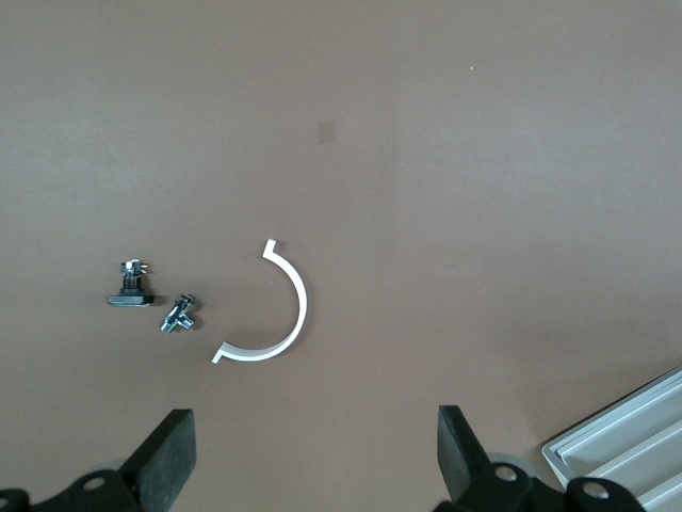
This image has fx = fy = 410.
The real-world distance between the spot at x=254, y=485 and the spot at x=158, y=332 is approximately 277 mm.
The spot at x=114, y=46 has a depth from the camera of 548 mm.
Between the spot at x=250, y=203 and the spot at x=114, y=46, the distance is 274 mm.
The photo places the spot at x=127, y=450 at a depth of 620 mm.
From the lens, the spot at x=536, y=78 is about 558 mm away.
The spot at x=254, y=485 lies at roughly 629 mm from the camera.
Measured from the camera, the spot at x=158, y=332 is 598 mm away.
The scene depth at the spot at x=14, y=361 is 601 mm.
